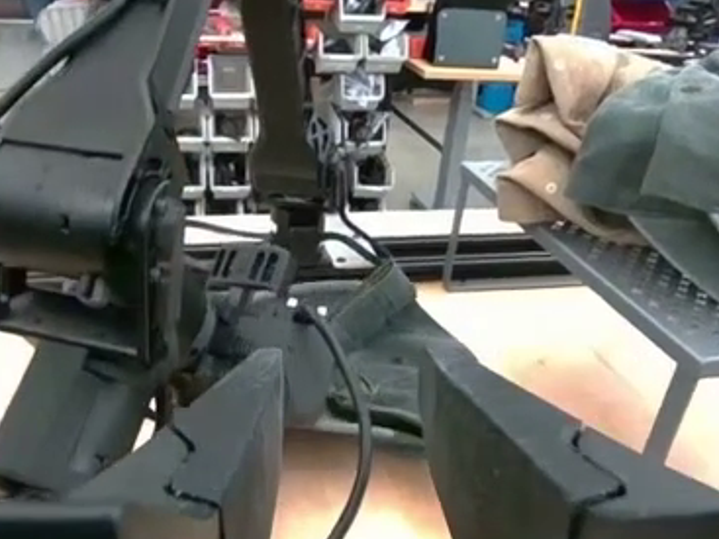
Sideways distance, fingertips to the grey perforated metal rack at x=718, y=345?
Roughly 8.9 inches right.
Please estimate how far the grey perforated metal rack at x=718, y=345 lies ahead of the gripper tips along its pointing axis.
Looks like 8.2 inches.
